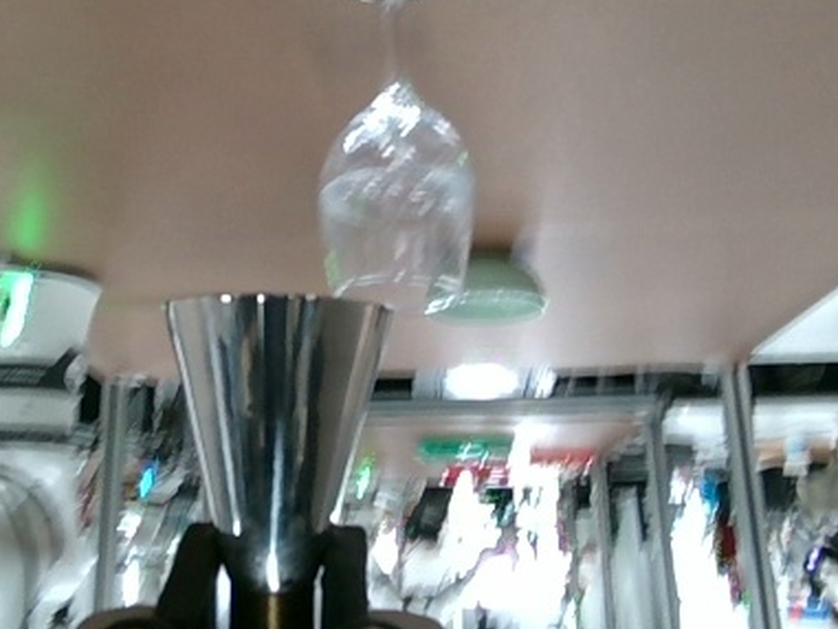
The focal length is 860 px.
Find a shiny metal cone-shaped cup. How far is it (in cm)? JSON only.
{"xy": [278, 368], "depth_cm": 14.0}
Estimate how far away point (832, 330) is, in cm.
141.9
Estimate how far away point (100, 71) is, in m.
0.59
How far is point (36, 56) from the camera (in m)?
0.57
